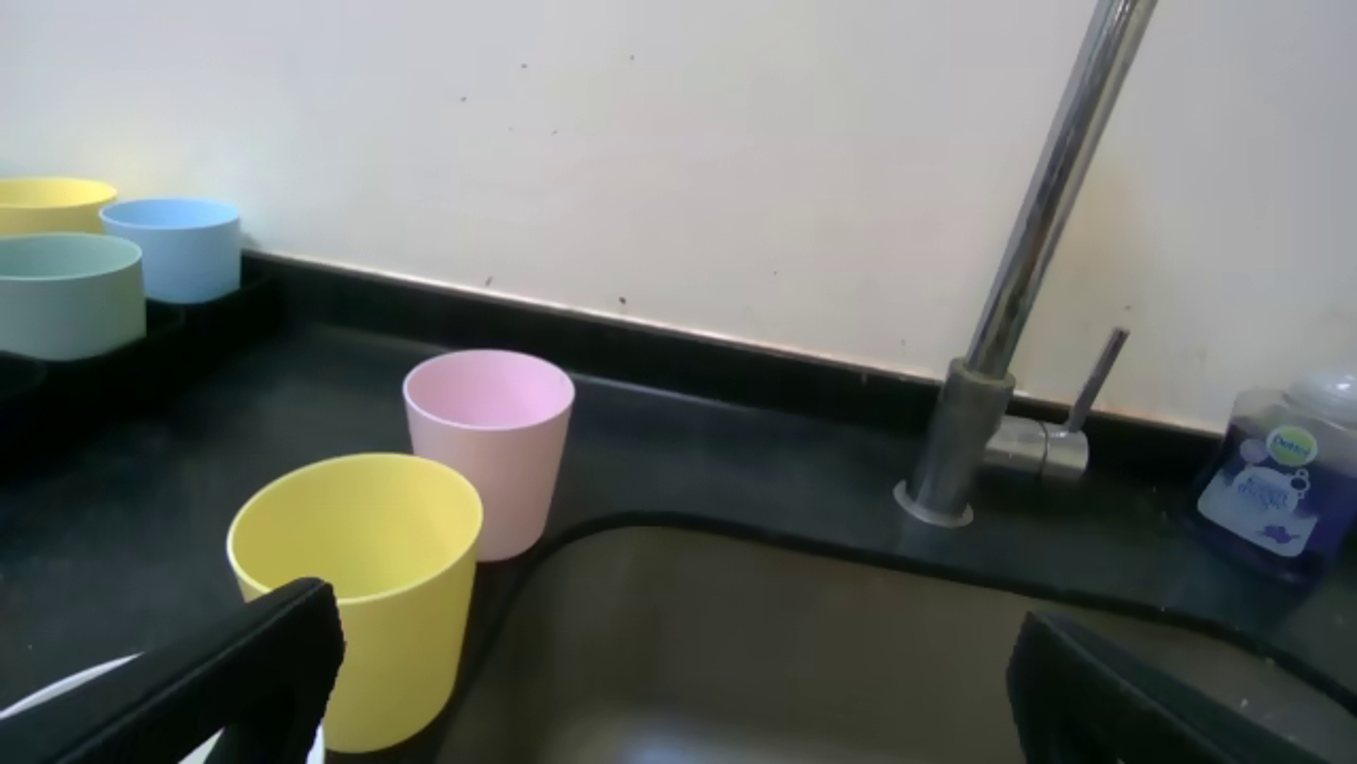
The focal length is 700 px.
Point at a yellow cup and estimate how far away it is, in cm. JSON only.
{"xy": [365, 521], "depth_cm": 26.3}
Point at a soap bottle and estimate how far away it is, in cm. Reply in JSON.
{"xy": [1275, 497], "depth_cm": 40.8}
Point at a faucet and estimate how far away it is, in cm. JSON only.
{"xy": [978, 438], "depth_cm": 39.4}
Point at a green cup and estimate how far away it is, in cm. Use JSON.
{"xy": [73, 296], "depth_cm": 35.2}
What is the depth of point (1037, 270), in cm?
35.9
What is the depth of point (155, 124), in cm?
49.0
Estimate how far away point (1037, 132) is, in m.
0.430
